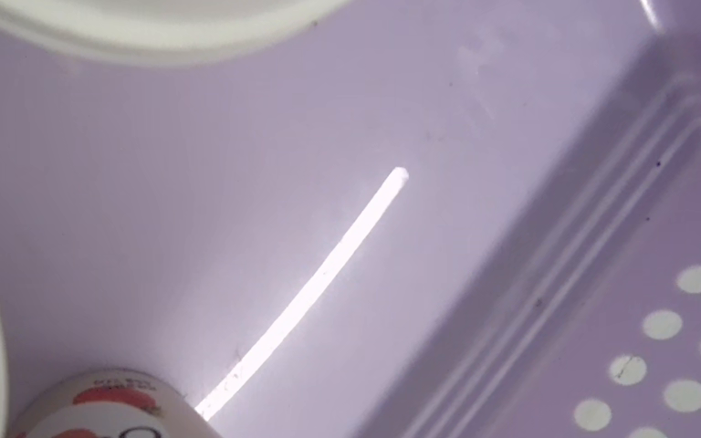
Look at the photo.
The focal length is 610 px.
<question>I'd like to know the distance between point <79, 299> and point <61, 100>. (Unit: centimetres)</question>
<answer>3.7</answer>
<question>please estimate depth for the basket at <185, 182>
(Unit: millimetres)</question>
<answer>125</answer>
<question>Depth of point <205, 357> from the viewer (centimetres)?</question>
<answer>13.5</answer>
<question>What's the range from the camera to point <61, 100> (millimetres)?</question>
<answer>107</answer>
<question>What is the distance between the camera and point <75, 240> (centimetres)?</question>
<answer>11.3</answer>
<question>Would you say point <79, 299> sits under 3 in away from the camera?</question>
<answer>no</answer>
